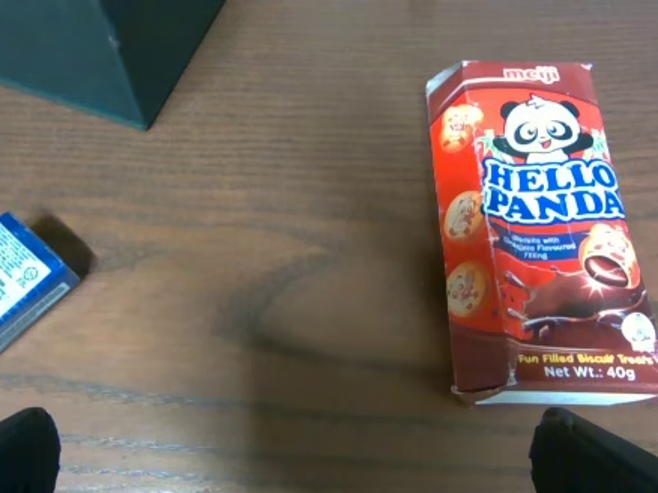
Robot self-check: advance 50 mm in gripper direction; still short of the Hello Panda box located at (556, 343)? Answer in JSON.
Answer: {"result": true}
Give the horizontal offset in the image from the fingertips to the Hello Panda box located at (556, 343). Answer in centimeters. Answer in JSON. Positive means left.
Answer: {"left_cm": -9.0}
